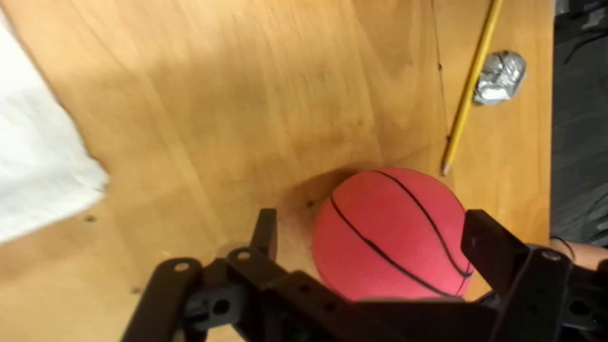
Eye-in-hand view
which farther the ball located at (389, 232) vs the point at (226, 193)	point at (226, 193)
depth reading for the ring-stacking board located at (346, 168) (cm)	Not found
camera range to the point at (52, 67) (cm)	20.5
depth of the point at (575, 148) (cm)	200.5
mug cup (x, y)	Not visible
